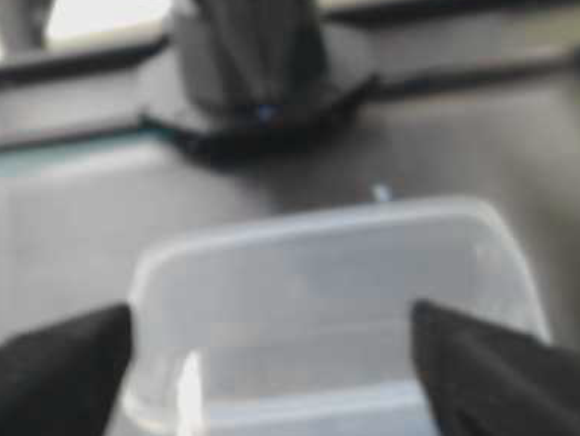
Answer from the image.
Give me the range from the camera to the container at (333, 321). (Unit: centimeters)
50.1 centimeters.

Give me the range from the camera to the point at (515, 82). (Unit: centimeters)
69.3 centimeters.

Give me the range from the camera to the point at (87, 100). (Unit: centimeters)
74.5 centimeters.

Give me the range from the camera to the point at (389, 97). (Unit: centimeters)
69.7 centimeters.

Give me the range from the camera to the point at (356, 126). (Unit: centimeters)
66.8 centimeters.

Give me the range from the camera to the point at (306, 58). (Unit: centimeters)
67.0 centimeters.

